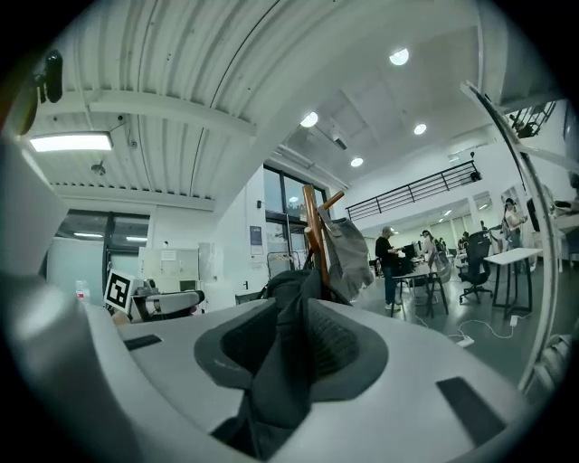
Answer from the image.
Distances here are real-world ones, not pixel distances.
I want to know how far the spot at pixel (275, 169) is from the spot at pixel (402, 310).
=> 5.28 metres
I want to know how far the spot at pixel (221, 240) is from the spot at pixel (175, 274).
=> 1.13 metres
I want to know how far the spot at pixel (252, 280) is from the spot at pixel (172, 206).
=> 2.24 metres
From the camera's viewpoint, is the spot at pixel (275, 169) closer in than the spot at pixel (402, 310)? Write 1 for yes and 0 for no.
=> 0
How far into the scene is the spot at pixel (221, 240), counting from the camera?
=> 2.61 metres
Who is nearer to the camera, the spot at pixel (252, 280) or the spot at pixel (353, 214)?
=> The spot at pixel (252, 280)
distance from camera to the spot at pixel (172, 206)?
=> 2.10 metres
